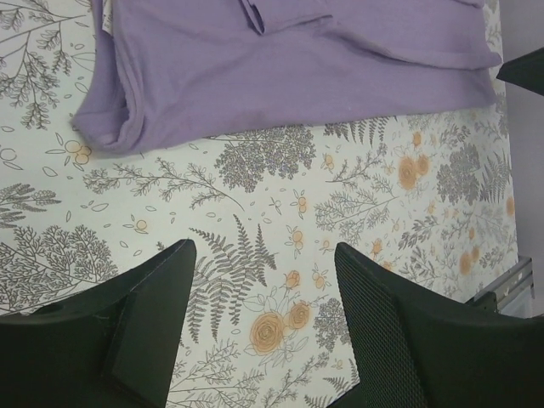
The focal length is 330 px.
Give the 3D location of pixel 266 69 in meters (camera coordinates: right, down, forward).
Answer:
(0.001, -0.128, 0.310)

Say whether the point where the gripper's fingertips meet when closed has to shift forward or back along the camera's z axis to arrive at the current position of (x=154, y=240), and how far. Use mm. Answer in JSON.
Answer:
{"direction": "forward", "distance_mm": 110}

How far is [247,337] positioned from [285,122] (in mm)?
206

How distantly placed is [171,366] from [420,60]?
0.501m

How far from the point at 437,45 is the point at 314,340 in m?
0.462

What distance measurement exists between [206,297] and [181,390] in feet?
0.251

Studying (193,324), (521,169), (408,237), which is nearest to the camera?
(193,324)

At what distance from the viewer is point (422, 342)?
0.212 ft

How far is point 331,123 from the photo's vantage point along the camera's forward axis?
372 mm

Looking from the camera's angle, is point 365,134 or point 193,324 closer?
point 193,324

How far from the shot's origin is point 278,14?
1.041 ft

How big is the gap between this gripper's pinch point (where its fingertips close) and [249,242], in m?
0.162

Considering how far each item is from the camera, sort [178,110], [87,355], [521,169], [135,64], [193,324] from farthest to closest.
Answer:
[521,169] > [193,324] > [178,110] > [135,64] > [87,355]

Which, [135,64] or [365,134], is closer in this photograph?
[135,64]

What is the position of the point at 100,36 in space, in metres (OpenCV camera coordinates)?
(-0.118, -0.123, 0.236)

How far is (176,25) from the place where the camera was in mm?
263

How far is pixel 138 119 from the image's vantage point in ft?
0.746

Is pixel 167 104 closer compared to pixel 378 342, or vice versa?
pixel 378 342

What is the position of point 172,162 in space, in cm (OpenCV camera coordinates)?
(-7.5, -3.6, 26.8)

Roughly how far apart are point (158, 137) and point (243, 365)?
21.4 cm

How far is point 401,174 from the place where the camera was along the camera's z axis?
1.470ft

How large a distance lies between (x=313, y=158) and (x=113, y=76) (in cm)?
20.3

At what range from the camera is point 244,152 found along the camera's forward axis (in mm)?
307

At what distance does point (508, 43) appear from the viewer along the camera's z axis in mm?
653

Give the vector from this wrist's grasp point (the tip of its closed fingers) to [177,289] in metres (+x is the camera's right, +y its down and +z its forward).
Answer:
(-0.031, 0.012, -0.026)

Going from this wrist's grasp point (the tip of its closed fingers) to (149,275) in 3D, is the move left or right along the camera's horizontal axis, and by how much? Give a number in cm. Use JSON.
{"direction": "left", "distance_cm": 3.3}

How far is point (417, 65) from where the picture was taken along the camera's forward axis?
46.7cm
